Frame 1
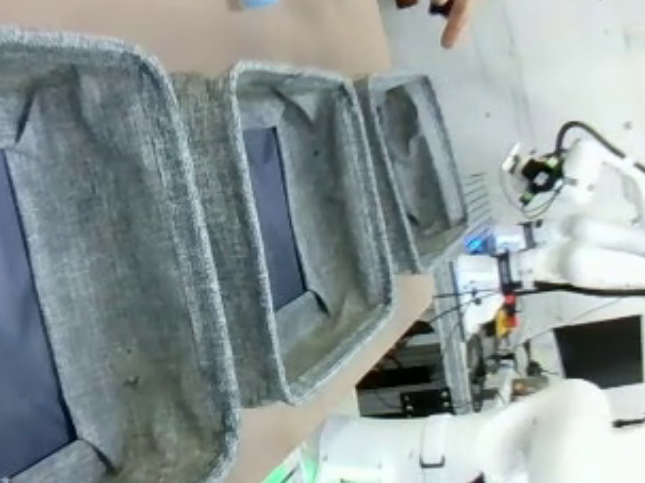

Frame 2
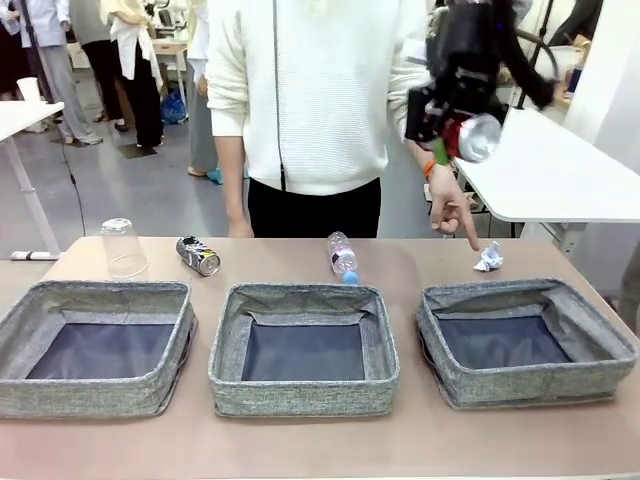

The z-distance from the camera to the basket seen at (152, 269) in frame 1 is 0.39 metres.
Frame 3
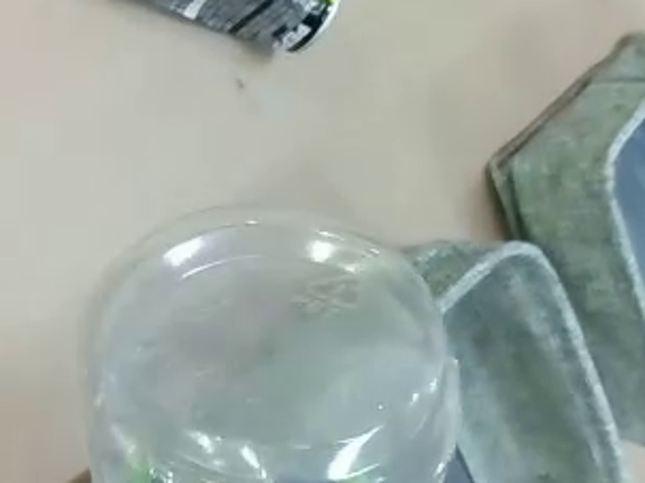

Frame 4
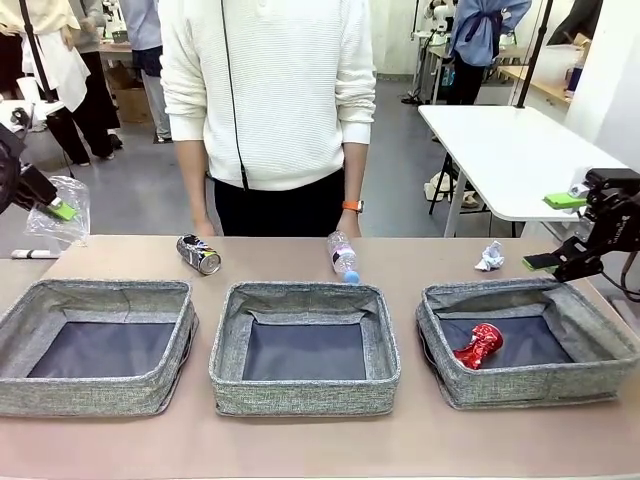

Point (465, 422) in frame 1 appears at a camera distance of 1.01 metres.
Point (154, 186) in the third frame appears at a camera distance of 0.34 metres.
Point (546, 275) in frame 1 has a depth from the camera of 2.09 metres.
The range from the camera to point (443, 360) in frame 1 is 2.17 metres.
